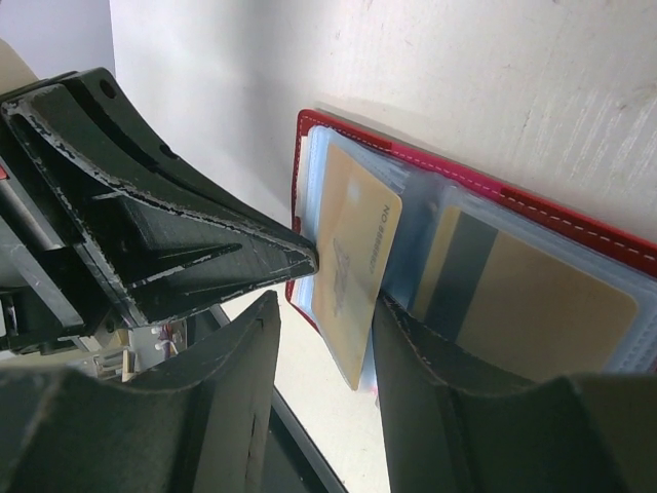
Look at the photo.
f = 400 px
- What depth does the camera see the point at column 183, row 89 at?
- It's 32.1 centimeters away.
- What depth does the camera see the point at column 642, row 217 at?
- It's 8.7 centimeters away.
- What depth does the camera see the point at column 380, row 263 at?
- It's 13.9 centimeters away.
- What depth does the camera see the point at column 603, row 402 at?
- It's 3.2 centimeters away.
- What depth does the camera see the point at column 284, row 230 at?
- It's 17.8 centimeters away.
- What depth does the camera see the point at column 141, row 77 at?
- It's 42.9 centimeters away.
